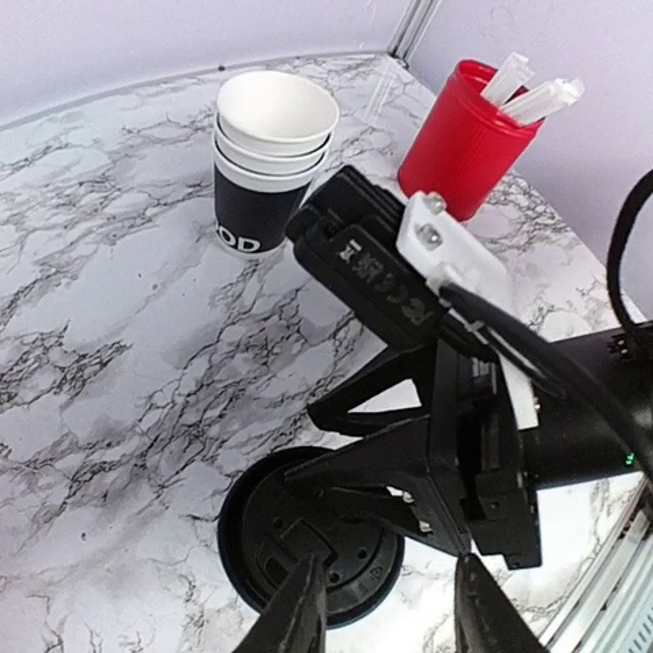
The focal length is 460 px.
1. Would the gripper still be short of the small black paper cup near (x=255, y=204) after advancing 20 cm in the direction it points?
yep
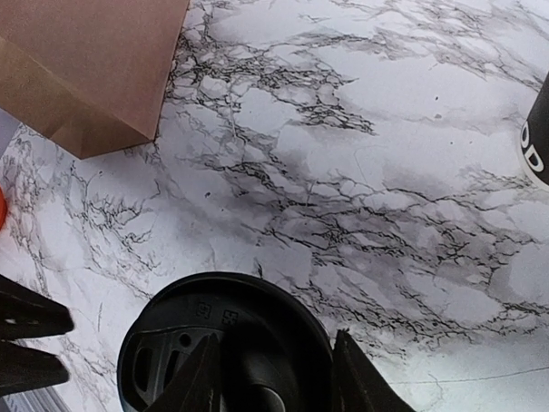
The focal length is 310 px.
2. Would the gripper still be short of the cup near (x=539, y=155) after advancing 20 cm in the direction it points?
nope
